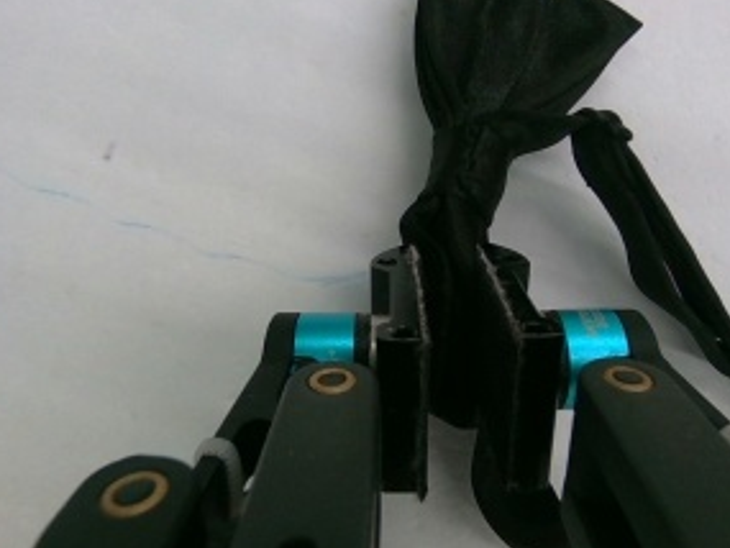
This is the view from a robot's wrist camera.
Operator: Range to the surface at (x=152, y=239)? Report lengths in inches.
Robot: Approximately 4.7 inches.
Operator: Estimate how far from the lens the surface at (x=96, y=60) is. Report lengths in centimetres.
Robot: It's 12.7 centimetres away.
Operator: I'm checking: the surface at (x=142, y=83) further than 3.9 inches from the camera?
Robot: Yes
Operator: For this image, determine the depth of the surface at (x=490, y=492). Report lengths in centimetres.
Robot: Around 9.1 centimetres.
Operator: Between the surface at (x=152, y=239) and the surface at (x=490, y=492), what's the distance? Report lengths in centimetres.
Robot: Around 8.4 centimetres, point to point.
